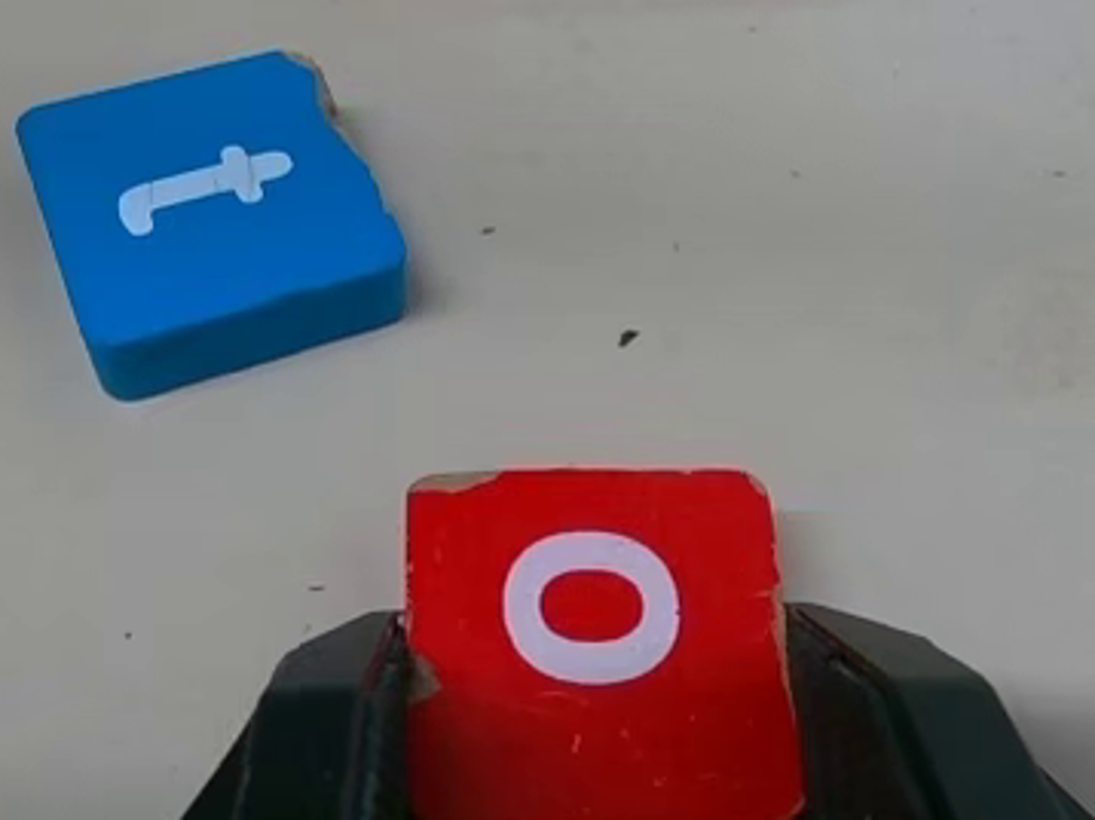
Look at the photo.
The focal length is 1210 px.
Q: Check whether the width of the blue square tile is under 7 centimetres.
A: Yes.
